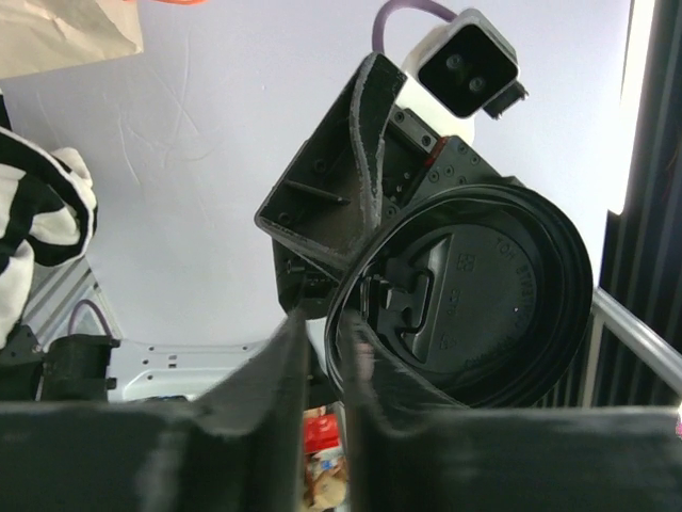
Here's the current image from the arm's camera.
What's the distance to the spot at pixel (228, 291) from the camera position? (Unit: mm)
839 mm.

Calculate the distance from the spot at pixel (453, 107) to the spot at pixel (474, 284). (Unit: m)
I'd say 0.136 m.

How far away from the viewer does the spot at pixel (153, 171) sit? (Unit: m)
Roughly 0.724 m.

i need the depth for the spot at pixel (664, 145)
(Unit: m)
2.185 m from the camera.

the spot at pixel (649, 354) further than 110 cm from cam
no

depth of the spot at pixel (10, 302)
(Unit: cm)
Around 50.8 cm.

